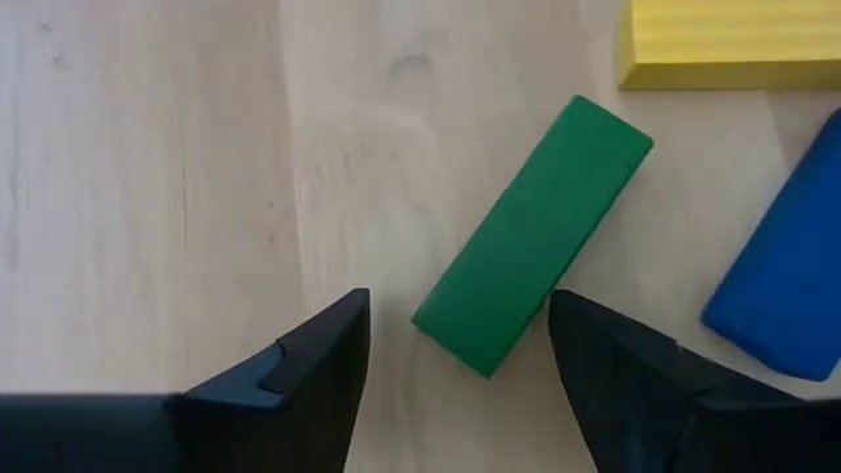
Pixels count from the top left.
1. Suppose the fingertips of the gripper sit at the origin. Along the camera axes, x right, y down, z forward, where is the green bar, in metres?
0.005, -0.004, -0.004
